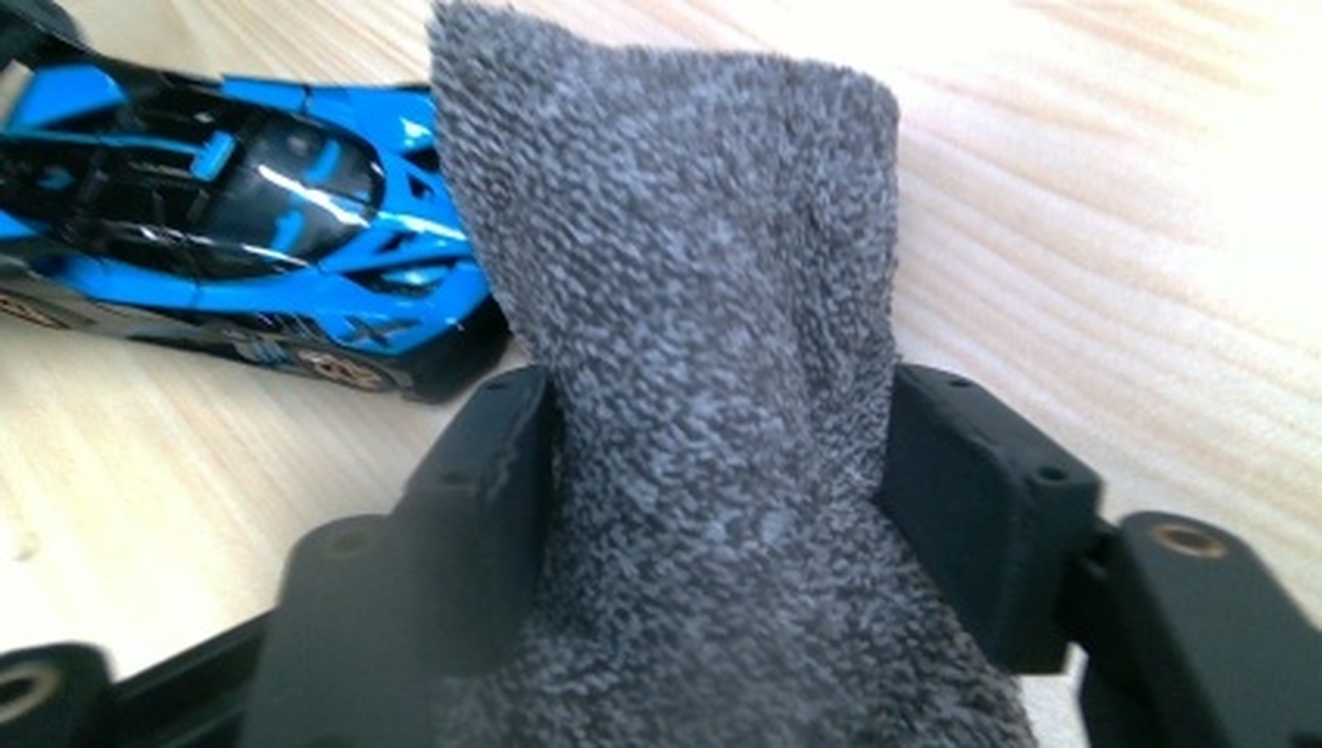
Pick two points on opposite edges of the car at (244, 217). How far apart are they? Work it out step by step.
Physical span ≈ 6.1 cm
Edges: (218, 350), (272, 81)
Span in the image = √((272 − 218)² + (350 − 81)²) = 274 px
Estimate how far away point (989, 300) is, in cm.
13.7
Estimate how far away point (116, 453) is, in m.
0.149
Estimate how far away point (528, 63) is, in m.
0.096
